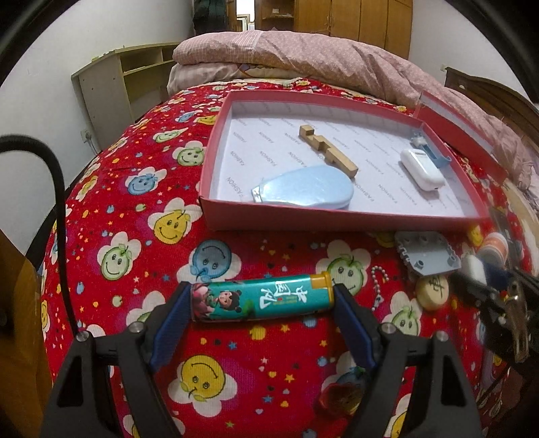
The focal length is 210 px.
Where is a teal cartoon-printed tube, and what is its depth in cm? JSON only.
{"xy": [259, 298], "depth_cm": 10.6}
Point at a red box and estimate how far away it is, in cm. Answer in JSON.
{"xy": [337, 219], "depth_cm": 11.7}
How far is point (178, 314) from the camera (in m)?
0.089
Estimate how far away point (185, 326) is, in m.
0.105
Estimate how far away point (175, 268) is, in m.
0.124
